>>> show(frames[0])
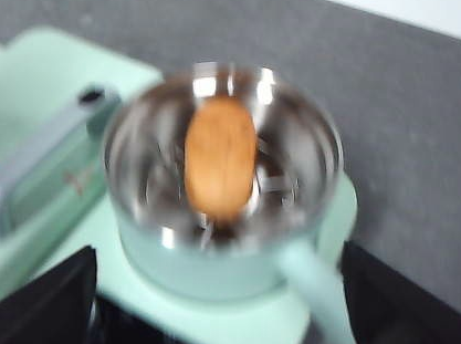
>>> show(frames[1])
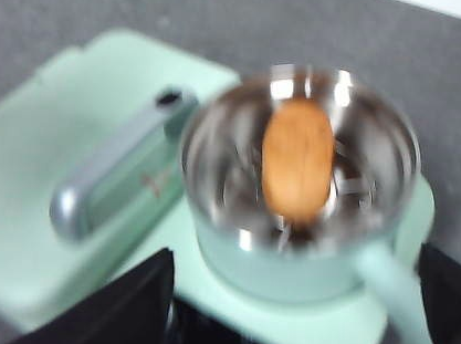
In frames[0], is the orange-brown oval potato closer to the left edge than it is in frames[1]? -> Yes
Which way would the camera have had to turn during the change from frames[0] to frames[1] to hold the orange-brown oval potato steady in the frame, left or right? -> Right
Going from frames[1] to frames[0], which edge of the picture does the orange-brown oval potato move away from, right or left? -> Right
